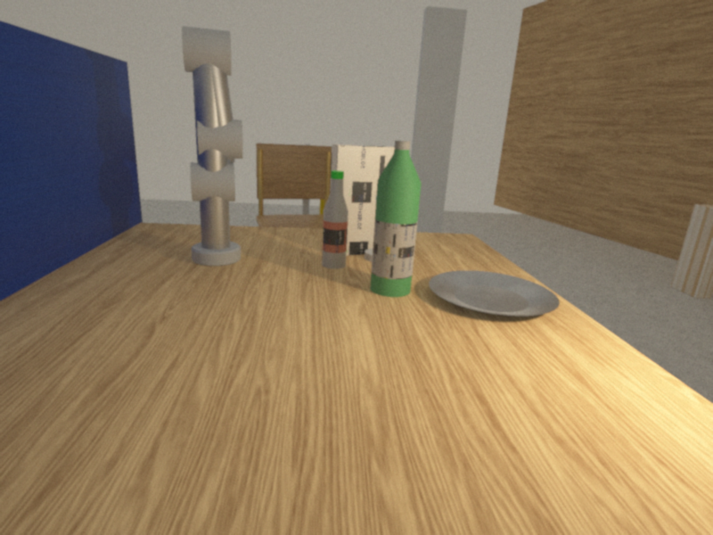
Prompt: The point at x=439, y=201 and the plate seen at x=494, y=292: which is further from the camera?
Response: That's the point at x=439, y=201.

Prompt: Answer this for the image: the bottle seen at x=395, y=225 closer to the camera than the point at x=328, y=251?
Response: yes

Prompt: Check whether the point at x=535, y=293 lies at a greater depth than the point at x=449, y=469.
Response: yes

Prompt: The point at x=388, y=176 and the point at x=508, y=270: which of them is farther from the lens?
Response: The point at x=508, y=270, by depth.

Prompt: I want to know how far the point at x=235, y=262 is from the camera.
Response: Maybe 107.2 centimetres.

